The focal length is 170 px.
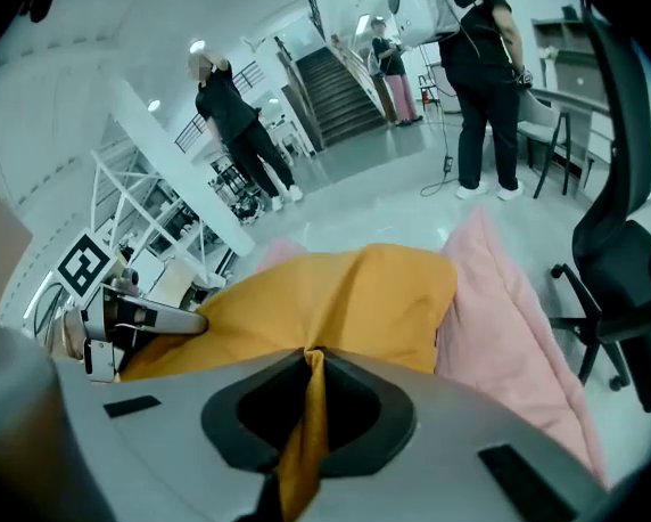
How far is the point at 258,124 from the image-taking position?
122.0cm

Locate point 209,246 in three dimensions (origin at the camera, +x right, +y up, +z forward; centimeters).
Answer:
(-174.3, 22.6, 229.2)

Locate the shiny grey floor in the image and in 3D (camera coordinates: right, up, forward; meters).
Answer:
[428, 164], at (0.887, 0.819, 1.268)

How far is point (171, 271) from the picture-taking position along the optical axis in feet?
3.622

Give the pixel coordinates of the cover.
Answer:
(303, 429)

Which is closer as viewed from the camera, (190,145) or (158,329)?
(158,329)

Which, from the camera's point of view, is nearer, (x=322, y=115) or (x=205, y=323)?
(x=205, y=323)

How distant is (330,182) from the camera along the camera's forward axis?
1.541m

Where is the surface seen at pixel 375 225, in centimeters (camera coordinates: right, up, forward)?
(38.6, 27.9, 131.4)

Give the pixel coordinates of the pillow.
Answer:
[335,304]

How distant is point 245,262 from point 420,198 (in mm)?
1892

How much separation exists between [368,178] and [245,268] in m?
1.561

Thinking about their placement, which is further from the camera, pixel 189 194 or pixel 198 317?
pixel 189 194

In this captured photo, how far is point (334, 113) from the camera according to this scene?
286.7cm

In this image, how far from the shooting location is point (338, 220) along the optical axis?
1572 millimetres

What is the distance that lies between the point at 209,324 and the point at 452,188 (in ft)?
5.454

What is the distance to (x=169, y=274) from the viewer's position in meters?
1.084

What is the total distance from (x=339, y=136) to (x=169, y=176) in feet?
8.803

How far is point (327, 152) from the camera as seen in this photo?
2.514 m

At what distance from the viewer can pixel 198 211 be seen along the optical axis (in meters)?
1.577
